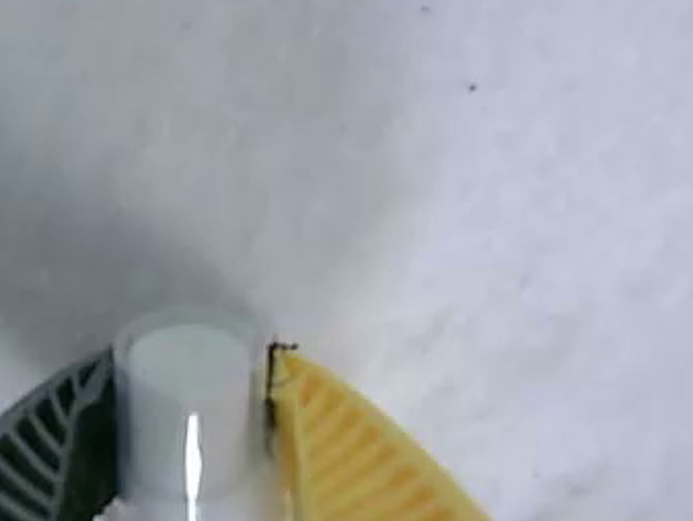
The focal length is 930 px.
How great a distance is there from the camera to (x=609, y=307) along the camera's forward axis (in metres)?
0.138

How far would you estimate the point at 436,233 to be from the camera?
0.424 feet

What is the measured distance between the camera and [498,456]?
0.141m

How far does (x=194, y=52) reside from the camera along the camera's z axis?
0.378 ft

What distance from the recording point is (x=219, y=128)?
0.389ft

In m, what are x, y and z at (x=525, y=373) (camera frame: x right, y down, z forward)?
(0.025, 0.016, 0.138)

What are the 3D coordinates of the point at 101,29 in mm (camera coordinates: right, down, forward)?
(-30, -29, 113)

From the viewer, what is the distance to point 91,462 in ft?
0.359

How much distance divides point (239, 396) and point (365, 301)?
0.025 meters

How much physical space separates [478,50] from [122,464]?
0.071 meters

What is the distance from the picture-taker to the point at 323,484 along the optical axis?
10.6 cm

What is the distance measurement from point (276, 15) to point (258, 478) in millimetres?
59

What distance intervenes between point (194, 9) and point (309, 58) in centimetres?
1.6

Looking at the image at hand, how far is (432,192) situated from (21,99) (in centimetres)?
5.5

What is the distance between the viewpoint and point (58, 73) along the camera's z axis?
0.370 feet

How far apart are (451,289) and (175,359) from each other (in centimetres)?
4.1

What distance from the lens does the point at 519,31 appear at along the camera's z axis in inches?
4.90

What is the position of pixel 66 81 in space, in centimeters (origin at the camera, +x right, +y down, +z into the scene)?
(-3.5, -2.3, 11.3)
